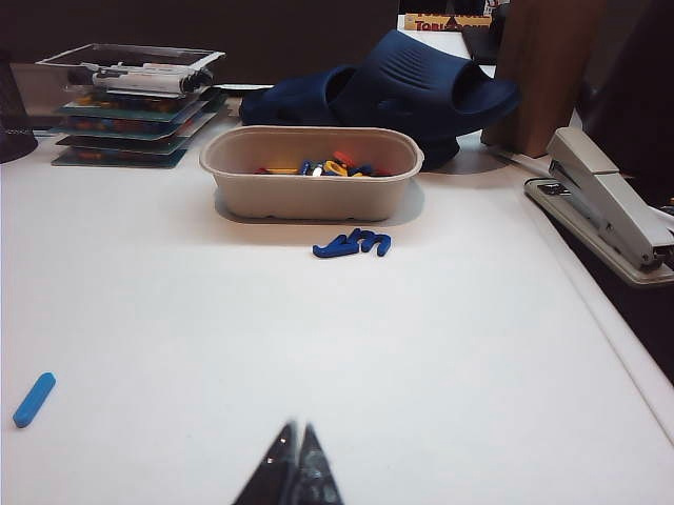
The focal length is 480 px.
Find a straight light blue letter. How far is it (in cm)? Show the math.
Pixel: (34, 398)
Opposite edges: (17, 426), (52, 373)
Apparent size = √((52 - 17)² + (426 - 373)²) = 64 px
True size ≈ 3.2 cm
Distance from the camera = focal length × true size / apparent size = 480 × 3.2 / 64 = 24.0 cm
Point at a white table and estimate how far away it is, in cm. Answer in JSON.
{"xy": [442, 359], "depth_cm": 28.7}
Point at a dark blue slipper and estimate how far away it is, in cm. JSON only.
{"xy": [400, 86], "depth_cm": 46.5}
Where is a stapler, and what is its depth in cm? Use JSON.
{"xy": [610, 206], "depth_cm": 36.4}
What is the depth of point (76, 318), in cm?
31.1
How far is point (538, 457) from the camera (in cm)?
23.5
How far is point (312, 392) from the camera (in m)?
0.264
